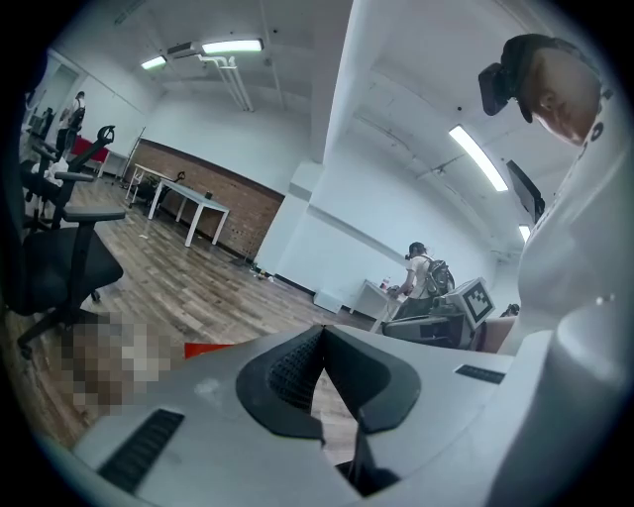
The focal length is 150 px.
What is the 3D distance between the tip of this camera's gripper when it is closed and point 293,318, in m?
1.81

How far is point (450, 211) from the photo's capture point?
265.1 centimetres

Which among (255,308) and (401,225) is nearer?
(255,308)

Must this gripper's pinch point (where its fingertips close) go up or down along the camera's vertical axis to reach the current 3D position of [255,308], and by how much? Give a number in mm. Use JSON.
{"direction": "down", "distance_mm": 565}

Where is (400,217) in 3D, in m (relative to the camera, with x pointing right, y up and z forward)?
(1.547, 0.670, 2.629)

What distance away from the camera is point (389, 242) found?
267.4cm

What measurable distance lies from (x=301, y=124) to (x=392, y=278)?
11.638 feet

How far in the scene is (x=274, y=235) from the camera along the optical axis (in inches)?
97.41

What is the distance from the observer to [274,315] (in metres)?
1.59

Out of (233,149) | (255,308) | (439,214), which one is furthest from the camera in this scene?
(439,214)

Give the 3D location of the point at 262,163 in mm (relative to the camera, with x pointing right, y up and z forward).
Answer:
(-1070, 1647, 2452)

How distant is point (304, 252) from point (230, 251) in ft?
4.75

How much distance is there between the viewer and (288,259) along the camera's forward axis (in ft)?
8.76

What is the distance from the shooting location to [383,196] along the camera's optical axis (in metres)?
2.58

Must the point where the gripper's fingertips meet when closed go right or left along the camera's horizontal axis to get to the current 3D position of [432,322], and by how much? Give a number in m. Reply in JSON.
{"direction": "right", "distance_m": 0.172}

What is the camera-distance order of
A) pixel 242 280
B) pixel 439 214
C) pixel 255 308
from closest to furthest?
pixel 255 308, pixel 242 280, pixel 439 214

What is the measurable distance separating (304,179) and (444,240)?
3.11 metres

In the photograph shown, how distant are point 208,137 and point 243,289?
3321mm

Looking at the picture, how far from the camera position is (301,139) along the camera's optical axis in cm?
243.6

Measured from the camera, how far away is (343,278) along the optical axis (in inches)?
108.20

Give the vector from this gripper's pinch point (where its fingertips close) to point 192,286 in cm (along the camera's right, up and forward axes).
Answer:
(-128.2, -29.3, 111.4)

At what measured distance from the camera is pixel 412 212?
2.62m

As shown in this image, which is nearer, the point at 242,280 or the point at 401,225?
the point at 242,280

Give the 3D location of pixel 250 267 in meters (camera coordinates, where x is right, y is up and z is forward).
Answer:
(-1.235, -0.277, 2.519)

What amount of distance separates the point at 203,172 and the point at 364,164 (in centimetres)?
326.0

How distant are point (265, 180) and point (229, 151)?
3.571ft

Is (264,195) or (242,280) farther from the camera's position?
(264,195)
